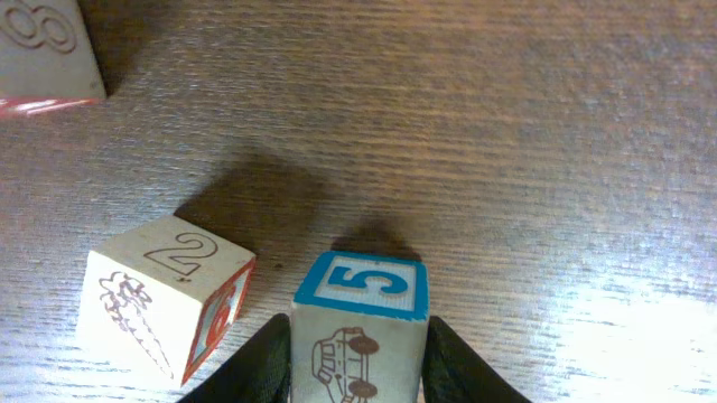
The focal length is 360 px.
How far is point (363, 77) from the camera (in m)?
0.09
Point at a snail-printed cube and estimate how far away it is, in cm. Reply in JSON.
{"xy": [168, 273], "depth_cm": 8.6}
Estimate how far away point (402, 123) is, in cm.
9.3
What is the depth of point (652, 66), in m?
0.08
